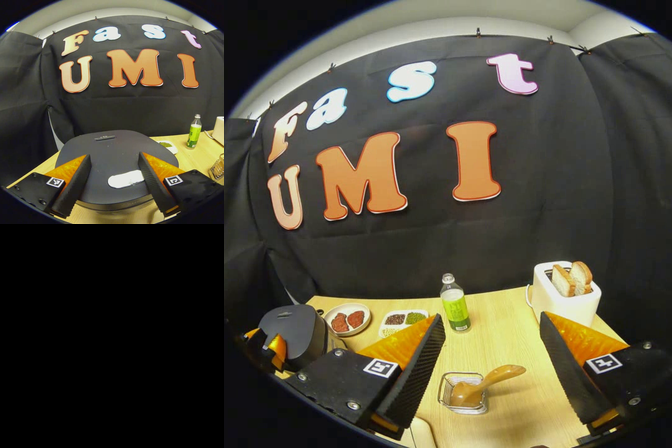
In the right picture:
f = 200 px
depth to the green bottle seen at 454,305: 45.3 cm
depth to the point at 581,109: 51.4 cm
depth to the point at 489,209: 64.8 cm
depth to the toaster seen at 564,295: 34.2 cm
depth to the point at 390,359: 7.7 cm
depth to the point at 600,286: 64.5 cm
